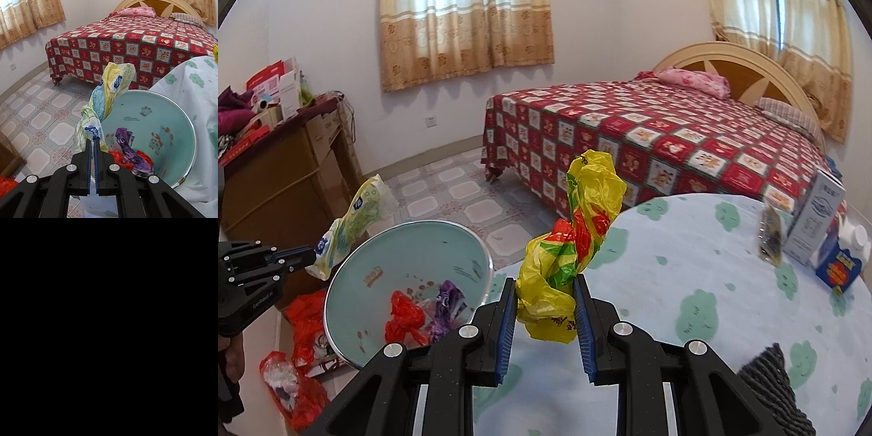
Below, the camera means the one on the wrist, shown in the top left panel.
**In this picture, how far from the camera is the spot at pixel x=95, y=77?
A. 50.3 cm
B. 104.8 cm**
B.

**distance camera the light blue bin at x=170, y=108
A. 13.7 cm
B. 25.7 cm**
B.

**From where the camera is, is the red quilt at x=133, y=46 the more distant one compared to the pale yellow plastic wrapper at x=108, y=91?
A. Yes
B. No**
A.

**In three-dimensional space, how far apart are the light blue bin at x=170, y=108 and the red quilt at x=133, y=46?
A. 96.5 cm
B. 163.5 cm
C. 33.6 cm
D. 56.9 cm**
D.

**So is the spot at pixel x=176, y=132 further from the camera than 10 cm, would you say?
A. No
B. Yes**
B.

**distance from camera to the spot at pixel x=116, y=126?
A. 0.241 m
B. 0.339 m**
B.

